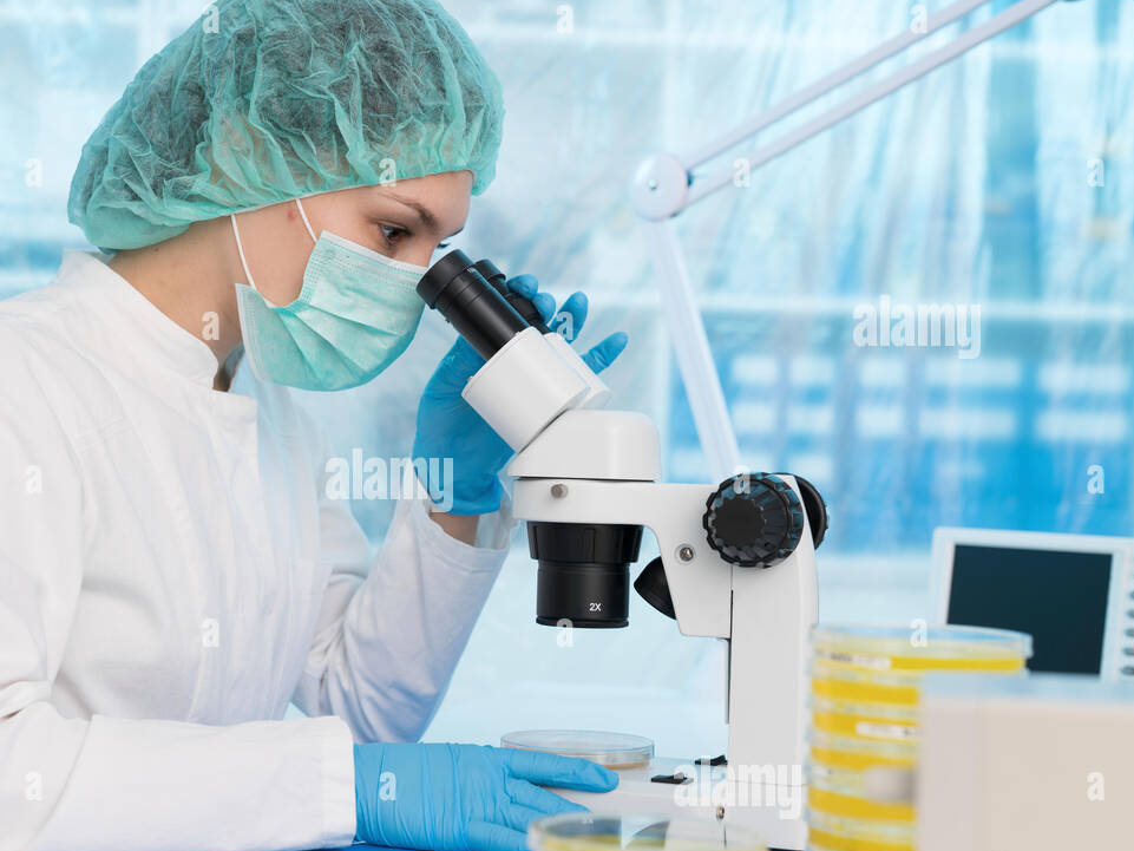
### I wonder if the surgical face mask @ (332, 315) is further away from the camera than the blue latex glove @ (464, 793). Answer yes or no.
yes

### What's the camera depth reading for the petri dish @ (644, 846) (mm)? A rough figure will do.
708 millimeters

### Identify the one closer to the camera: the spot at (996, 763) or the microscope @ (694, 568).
the spot at (996, 763)

